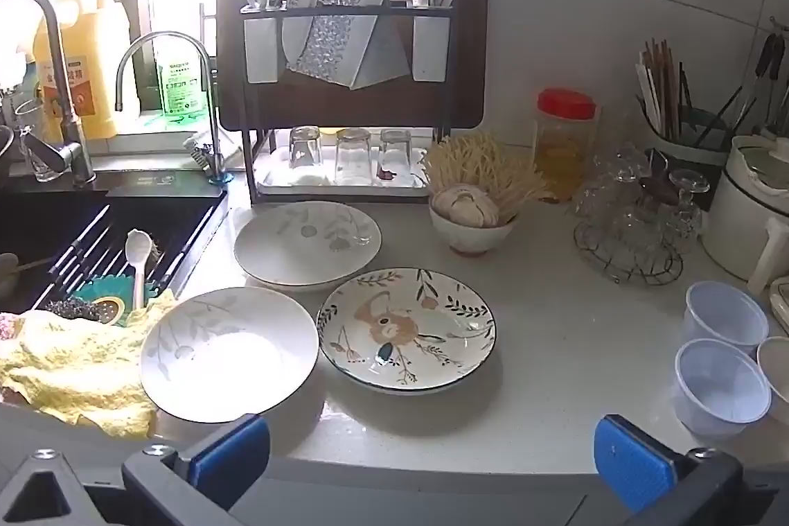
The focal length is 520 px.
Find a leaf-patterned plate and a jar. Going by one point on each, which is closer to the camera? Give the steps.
Leaf-patterned plate: at (405, 331), depth ~ 55.1 cm
Jar: at (563, 118), depth ~ 73.4 cm
Depths: 55.1 < 73.4
Closer: leaf-patterned plate
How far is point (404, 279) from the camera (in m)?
0.595
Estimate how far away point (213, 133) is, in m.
0.744
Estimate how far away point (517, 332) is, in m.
0.577
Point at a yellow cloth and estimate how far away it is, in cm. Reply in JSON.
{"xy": [74, 369], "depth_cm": 46.0}
